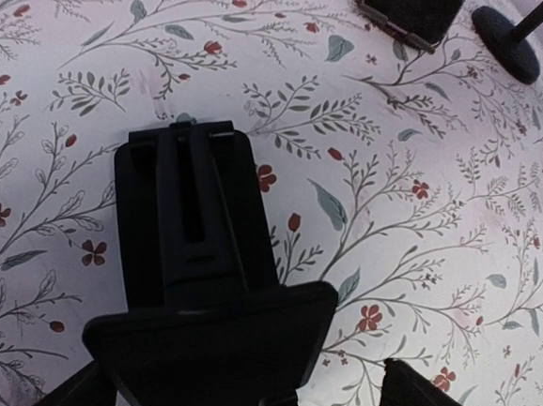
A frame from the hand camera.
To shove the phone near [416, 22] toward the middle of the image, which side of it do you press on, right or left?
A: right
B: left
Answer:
A
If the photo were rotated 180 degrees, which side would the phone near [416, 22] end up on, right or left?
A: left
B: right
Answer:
A
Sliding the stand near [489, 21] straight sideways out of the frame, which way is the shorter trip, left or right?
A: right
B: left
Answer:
A
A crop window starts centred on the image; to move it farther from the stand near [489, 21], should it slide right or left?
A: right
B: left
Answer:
B
